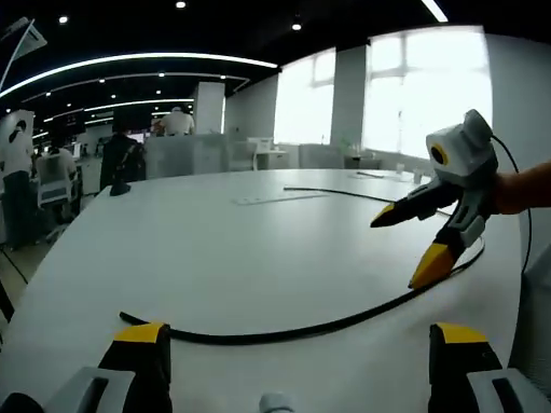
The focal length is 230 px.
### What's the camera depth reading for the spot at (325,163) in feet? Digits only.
7.7

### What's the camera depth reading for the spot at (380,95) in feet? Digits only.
8.6

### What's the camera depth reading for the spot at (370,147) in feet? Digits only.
9.6

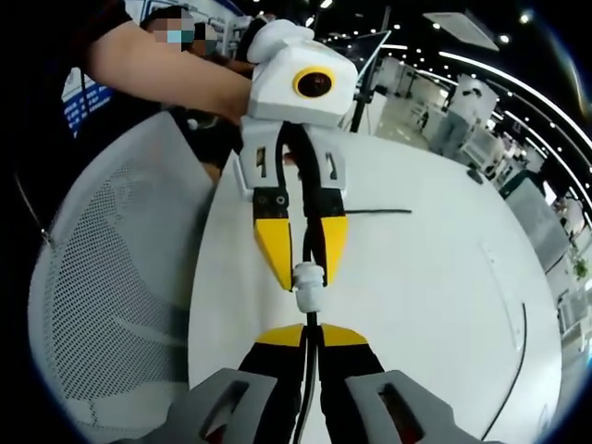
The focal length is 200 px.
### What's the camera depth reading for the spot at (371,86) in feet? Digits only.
1.8

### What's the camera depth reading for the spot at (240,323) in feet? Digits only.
0.6

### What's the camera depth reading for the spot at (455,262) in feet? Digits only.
0.9

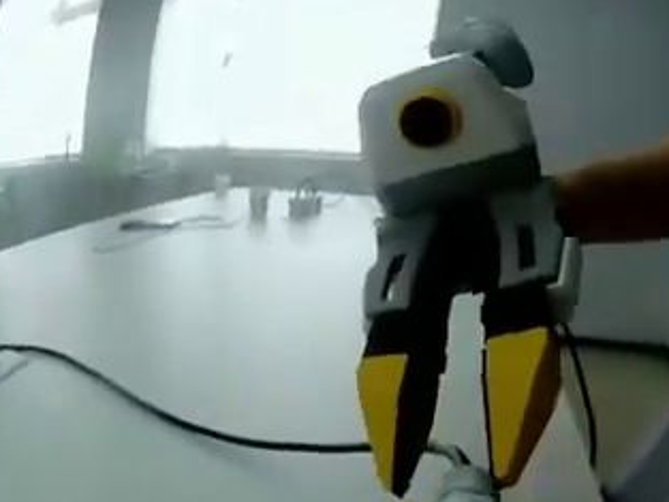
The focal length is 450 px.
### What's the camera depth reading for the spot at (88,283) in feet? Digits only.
2.3

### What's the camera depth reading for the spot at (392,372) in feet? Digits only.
0.5

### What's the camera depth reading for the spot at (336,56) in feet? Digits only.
7.7

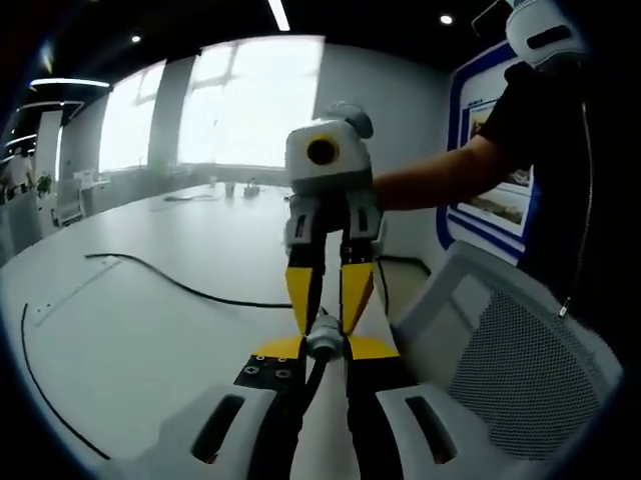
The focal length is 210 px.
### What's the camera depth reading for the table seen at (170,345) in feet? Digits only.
0.6

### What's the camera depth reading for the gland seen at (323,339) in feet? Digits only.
0.4

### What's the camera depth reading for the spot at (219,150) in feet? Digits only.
7.2

